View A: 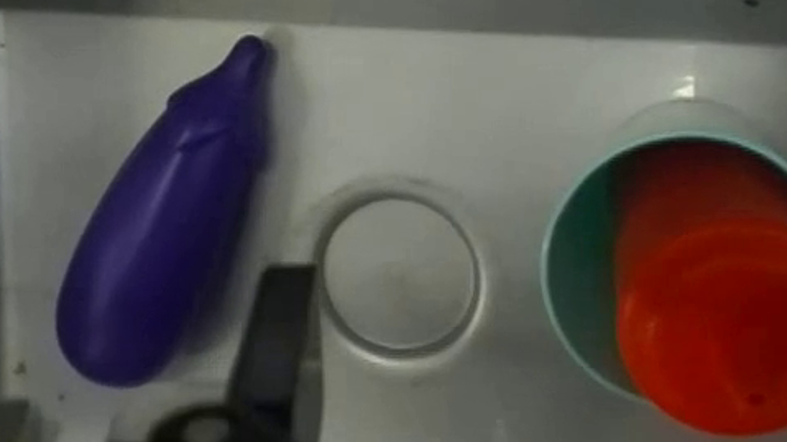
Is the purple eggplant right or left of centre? Left
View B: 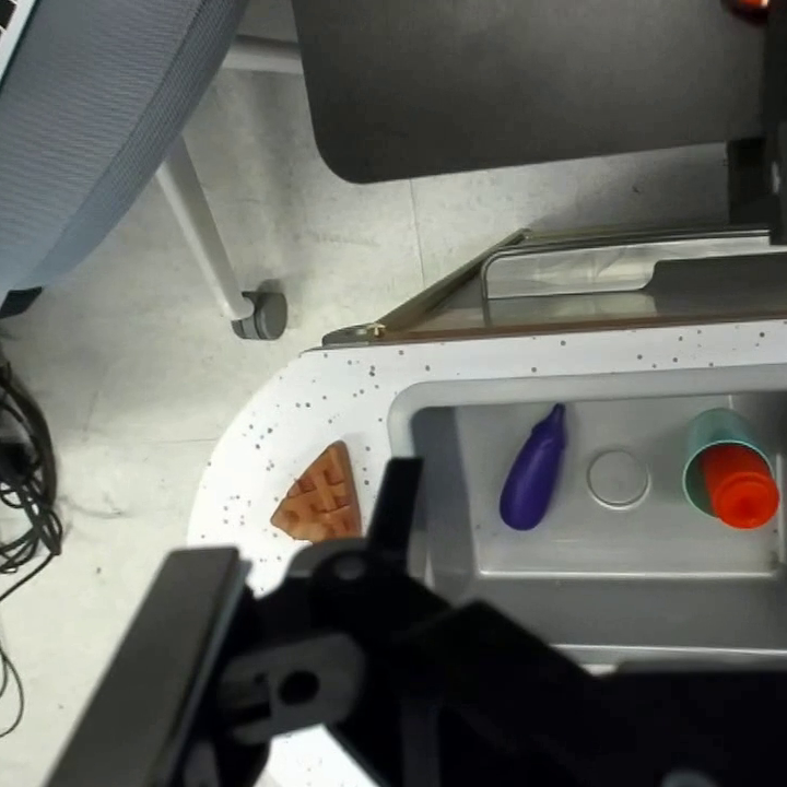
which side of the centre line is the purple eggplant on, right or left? Right
